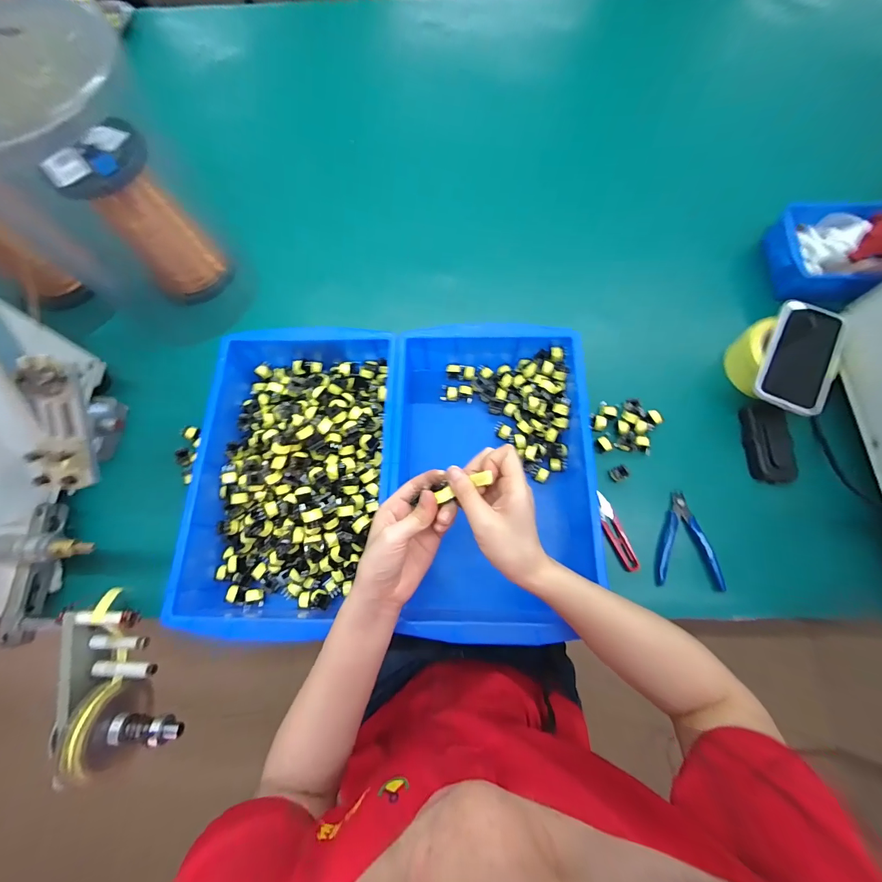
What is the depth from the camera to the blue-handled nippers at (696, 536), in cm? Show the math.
Edge pixels: (673, 493), (725, 591)
Real span across the view ≈ 14.2 cm
Span in pixels = sqrt((725 - 673)^2 + (591 - 493)^2) = 111 px
Focal length ≈ 380 px
Depth = focal length * real span / span in pixels = 380 * 14.2 / 111 = 48.6 cm
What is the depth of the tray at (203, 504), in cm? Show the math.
Edge pixels: (310, 328), (239, 641)
Real span across the view ≈ 40.1 cm
Span in pixels = sqrt((310 - 239)^2 + (641 - 328)^2) = 321 px
Depth = focal length * real span / span in pixels = 380 * 40.1 / 321 = 47.5 cm
